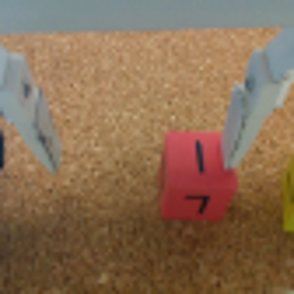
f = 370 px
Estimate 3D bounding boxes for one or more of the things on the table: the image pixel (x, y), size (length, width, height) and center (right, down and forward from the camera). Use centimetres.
- red cube: [197, 183], [3.6, 3.1, 4.2], [2.5, 1.8, 19.6] cm

